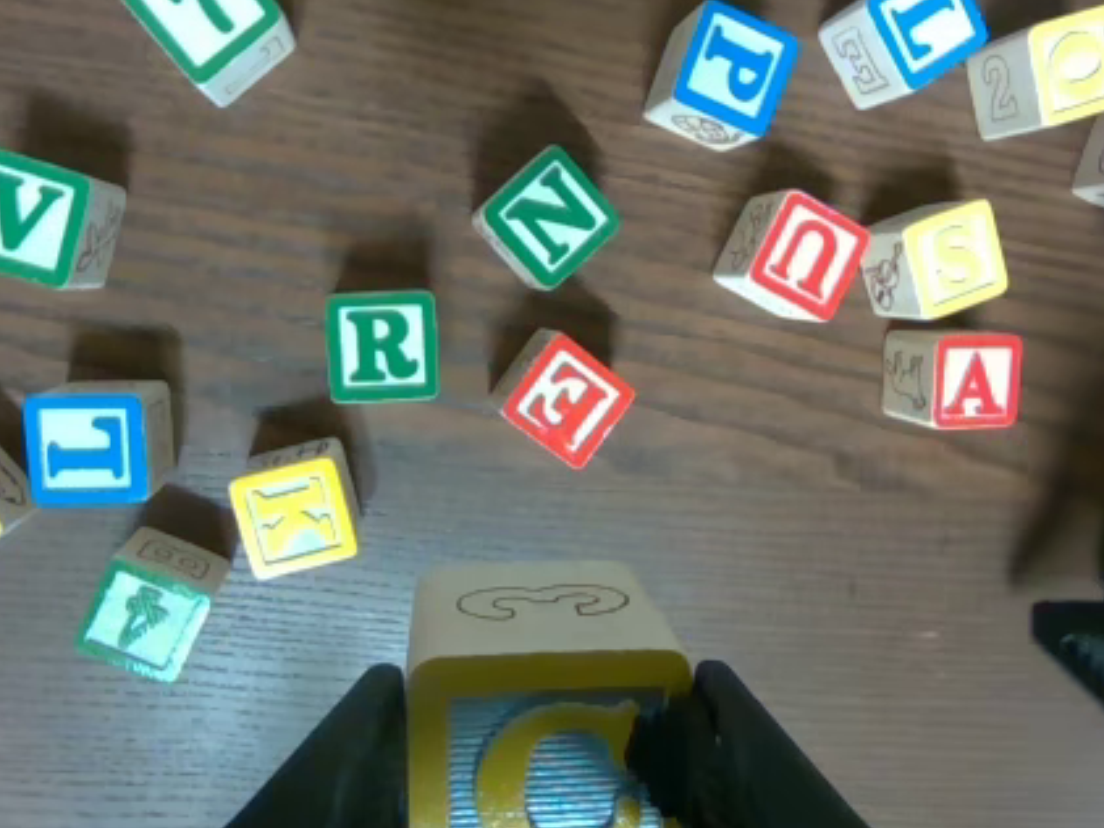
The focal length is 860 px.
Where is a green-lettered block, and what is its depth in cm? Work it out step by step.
Position in the image: (544, 221)
Edge pixels: (504, 261), (592, 182)
Span in pixels = sqrt((592 - 504)^2 + (261 - 182)^2) = 118 px
True span ≈ 3.3 cm
Distance from the camera = focal length * true span / span in pixels = 860 * 3.3 / 118 = 24.1 cm
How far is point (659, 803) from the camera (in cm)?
8.9
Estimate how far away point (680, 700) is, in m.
0.088
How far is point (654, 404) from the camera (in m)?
0.282
